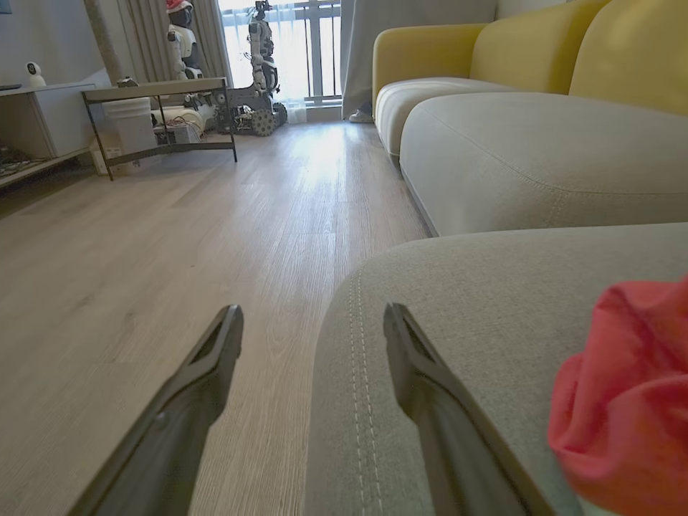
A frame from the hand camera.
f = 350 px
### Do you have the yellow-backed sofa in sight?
Yes.

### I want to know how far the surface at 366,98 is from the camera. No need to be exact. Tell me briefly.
3.1 m from the camera.

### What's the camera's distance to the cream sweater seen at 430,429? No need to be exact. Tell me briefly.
This photo doesn't show any cream sweater.

